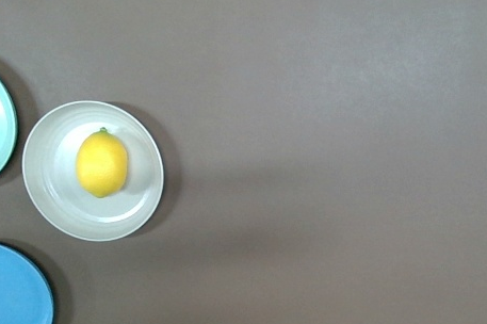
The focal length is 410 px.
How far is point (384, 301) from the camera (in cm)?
62.4
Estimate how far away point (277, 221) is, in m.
0.605
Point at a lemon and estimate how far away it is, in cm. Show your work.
Pixel: (101, 157)
Endpoints: (84, 188), (120, 141)
Size in the image = √((120 − 84)² + (188 − 141)²) = 59 px
Physical size ≈ 7.7 cm
Distance = focal length × physical size / size in the image = 410 × 7.7 / 59 = 53.5 cm
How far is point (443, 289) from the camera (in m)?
0.619
